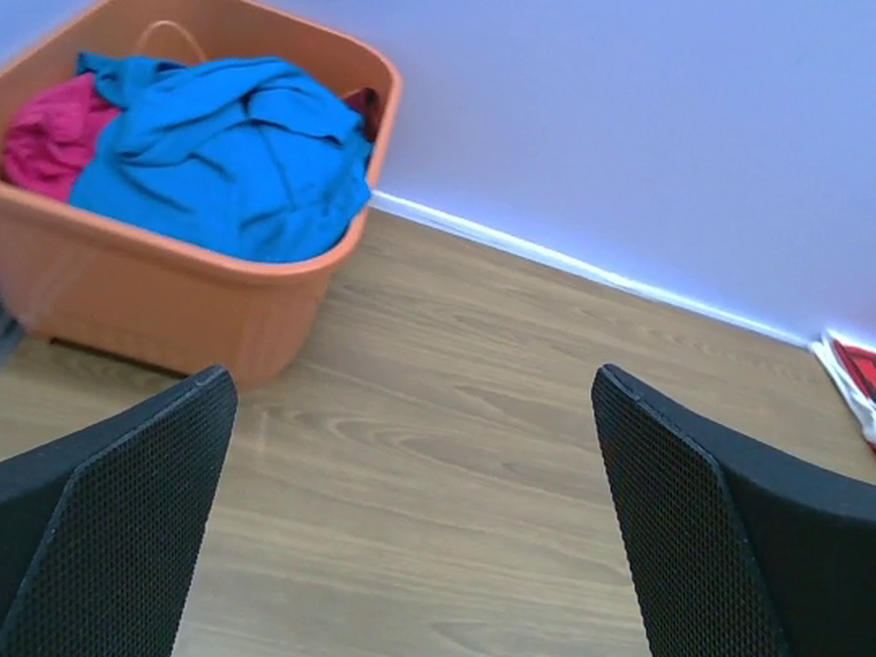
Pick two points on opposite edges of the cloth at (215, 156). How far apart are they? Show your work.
Real size ≈ 20.6 cm
Endpoints: (97, 149), (366, 166)
Size in pixels = √((366 − 97)² + (166 − 149)²) = 270 px
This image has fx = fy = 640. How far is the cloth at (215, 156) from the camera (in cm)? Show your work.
Distance from the camera = focal length × real size / size in pixels = 640 × 20.6 / 270 = 48.8 cm
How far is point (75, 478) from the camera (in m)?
0.086
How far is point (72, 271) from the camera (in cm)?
41.6
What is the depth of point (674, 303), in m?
0.839
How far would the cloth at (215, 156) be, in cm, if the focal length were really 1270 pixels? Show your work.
Distance from the camera = focal length × real size / size in pixels = 1270 × 20.6 / 270 = 96.9 cm
